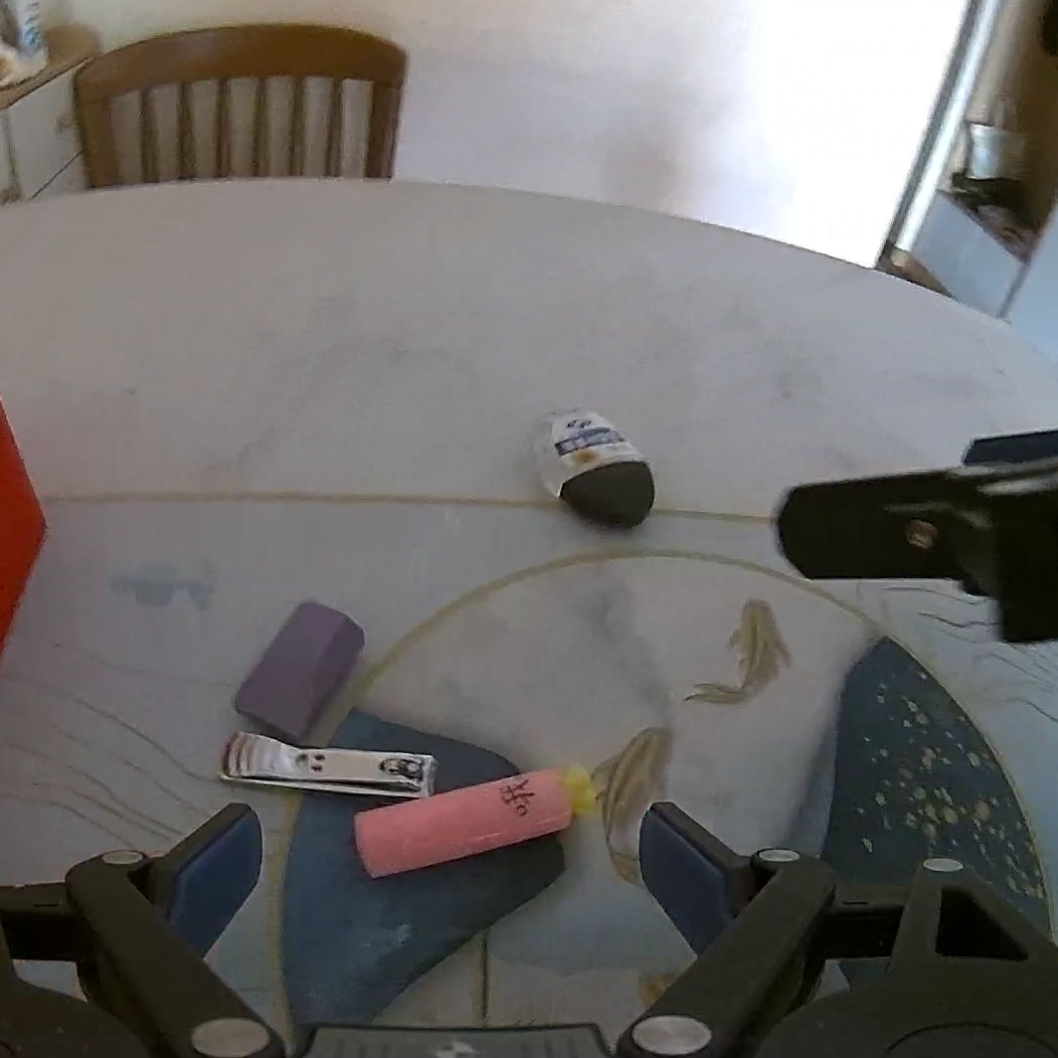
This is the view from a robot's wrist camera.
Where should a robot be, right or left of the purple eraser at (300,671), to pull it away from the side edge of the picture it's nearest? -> right
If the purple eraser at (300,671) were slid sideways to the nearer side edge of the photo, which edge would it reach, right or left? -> left
